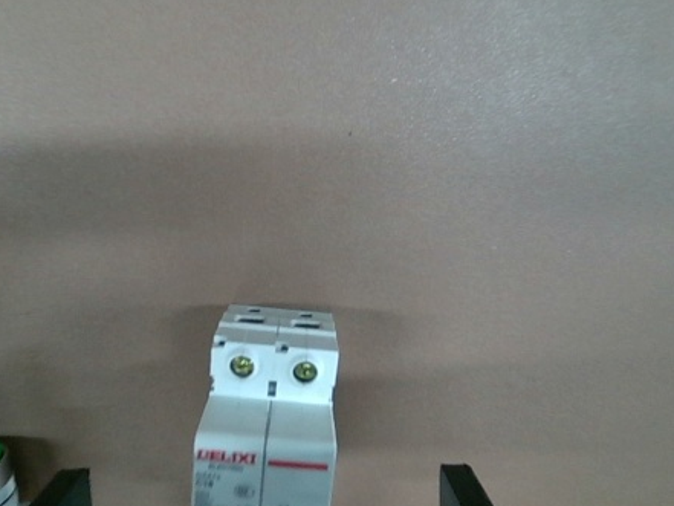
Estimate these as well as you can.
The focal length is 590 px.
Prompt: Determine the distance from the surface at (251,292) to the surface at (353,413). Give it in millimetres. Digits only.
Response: 58

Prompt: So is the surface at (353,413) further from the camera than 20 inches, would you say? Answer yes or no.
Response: No.

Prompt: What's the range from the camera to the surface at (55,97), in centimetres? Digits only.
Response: 18.7

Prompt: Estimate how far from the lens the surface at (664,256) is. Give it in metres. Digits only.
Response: 0.208

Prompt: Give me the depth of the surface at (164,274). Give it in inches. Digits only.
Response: 7.9

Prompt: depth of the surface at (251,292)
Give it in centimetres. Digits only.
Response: 20.4

